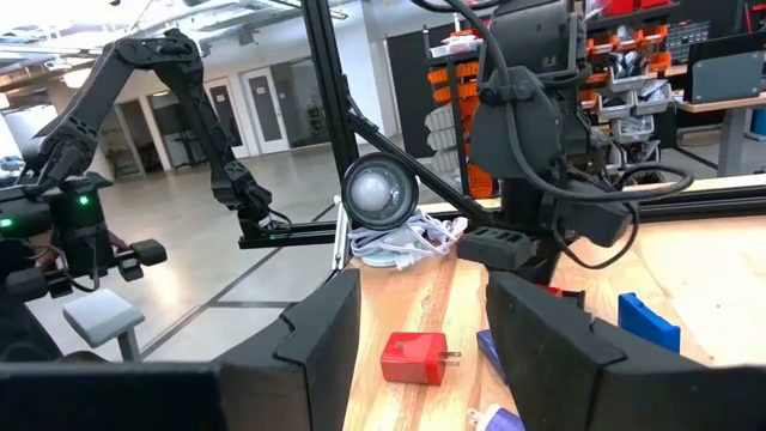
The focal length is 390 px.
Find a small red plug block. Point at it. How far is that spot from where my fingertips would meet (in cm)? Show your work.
Where the fingertips would meet: at (421, 282), depth: about 10.9 cm
Small red plug block: at (413, 357), depth: about 35.8 cm
Forward = object depth - fingertip depth = 35.8 - 10.9 = 24.9 cm
Right of the fingertips: about 1.7 cm
Down from the fingertips: about 11.3 cm
Distance = sqrt(forward^2 + right^2 + down^2) = sqrt(24.9^2 + 1.7^2 + 11.3^2) = 27.4 cm
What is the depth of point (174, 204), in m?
5.121
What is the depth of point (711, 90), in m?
1.742
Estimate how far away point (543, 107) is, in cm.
26.2
